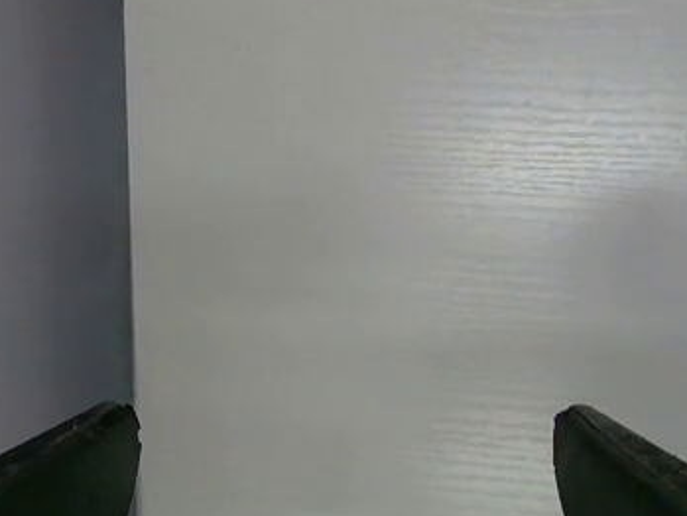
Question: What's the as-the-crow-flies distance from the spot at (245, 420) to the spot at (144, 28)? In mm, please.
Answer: approximately 158 mm

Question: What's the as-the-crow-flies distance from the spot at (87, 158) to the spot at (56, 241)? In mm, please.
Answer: approximately 36 mm

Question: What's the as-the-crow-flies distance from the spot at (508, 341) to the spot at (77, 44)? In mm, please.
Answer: approximately 207 mm

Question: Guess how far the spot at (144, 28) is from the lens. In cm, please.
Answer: approximately 30.9 cm

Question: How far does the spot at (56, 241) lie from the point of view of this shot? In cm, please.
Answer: approximately 31.9 cm

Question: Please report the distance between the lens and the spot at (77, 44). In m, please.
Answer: approximately 0.320 m

